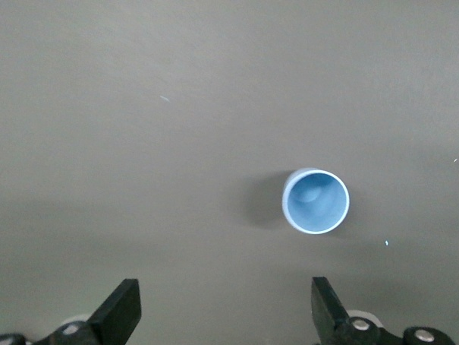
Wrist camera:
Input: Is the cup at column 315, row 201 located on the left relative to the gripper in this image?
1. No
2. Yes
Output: 1.
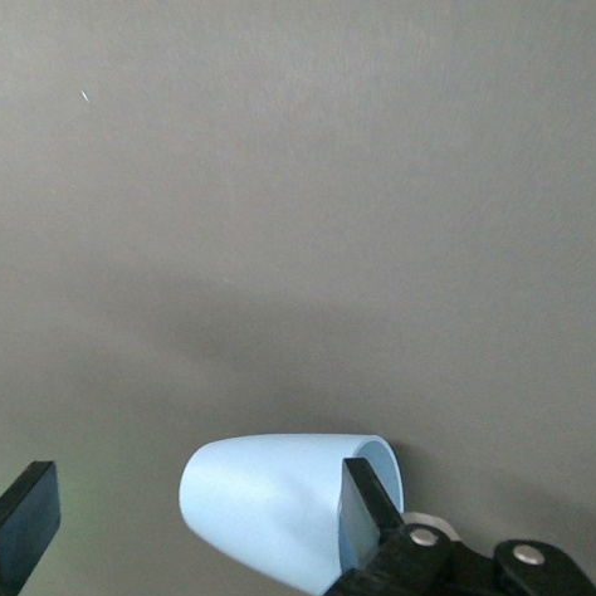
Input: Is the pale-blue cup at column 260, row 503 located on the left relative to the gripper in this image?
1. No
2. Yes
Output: 1.
